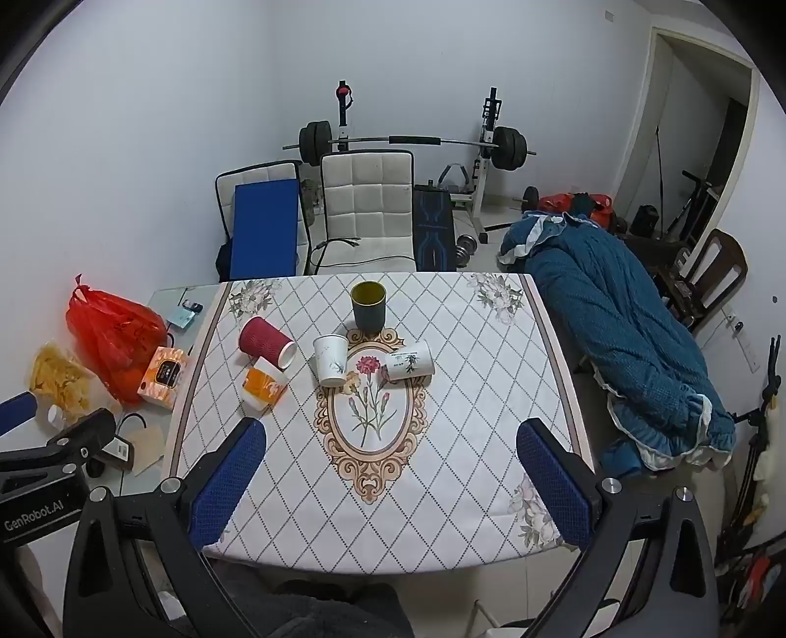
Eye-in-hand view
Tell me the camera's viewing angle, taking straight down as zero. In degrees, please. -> roughly 39°
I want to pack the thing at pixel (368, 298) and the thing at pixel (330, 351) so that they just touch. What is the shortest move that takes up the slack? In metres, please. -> roughly 0.054 m
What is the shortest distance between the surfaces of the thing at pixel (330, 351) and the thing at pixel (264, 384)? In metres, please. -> roughly 0.062 m
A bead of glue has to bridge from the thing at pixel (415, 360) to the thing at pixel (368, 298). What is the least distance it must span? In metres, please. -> roughly 0.089 m
